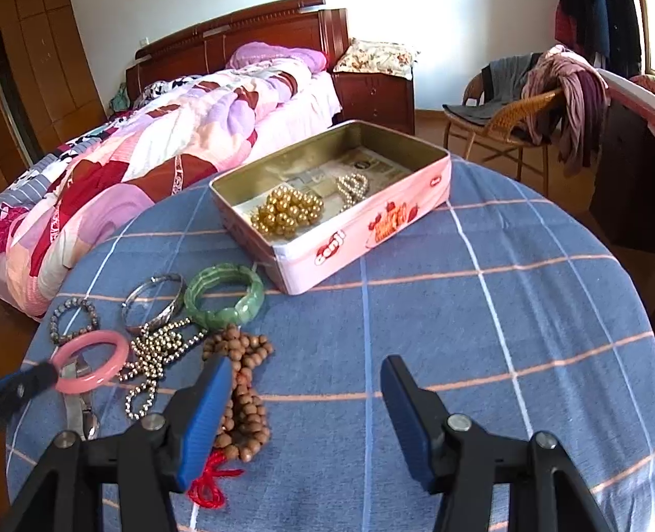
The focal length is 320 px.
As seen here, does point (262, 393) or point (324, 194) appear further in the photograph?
point (324, 194)

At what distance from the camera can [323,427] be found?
157 millimetres

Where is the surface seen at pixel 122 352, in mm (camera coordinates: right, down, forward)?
(-150, 63, 191)

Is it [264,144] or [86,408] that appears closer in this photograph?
[86,408]

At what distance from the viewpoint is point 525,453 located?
64 mm

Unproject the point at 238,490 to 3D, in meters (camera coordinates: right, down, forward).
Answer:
(-0.045, 0.118, 0.131)

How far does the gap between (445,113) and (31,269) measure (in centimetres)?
149.3

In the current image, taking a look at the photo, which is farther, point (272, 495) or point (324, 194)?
point (324, 194)

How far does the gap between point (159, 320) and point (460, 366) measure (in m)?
0.218

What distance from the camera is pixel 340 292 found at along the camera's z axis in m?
0.230

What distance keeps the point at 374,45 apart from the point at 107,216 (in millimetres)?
1979

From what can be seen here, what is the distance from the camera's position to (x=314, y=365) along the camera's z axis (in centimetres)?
18.7

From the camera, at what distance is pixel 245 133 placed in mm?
863

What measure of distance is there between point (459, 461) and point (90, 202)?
29.17 inches

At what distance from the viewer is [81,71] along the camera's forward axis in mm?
2088

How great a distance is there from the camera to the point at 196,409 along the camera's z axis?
7.8 cm

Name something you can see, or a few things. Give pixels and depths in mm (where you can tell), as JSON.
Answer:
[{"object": "bed", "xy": [146, 177], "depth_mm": 585}, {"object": "silver bead chain", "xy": [157, 358]}, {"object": "tabletop", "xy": [492, 321], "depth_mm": 191}, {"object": "wicker chair", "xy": [507, 126], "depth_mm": 867}, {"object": "pink tin", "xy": [363, 234], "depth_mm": 242}, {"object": "pearl strand", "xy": [353, 187]}]

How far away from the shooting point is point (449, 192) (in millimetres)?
291
